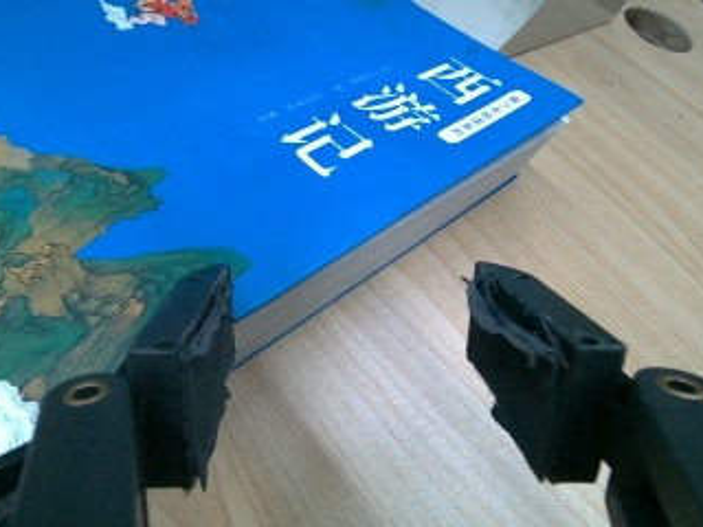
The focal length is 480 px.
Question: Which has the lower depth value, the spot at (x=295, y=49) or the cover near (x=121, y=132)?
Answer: The cover near (x=121, y=132)

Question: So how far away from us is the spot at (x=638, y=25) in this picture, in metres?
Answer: About 0.336 m

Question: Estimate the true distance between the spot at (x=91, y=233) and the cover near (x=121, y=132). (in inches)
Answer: About 1.4 in

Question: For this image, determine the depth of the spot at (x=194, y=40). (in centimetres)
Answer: About 16.6 cm

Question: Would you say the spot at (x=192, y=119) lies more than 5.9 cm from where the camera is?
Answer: Yes

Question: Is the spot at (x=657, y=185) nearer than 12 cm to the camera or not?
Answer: No

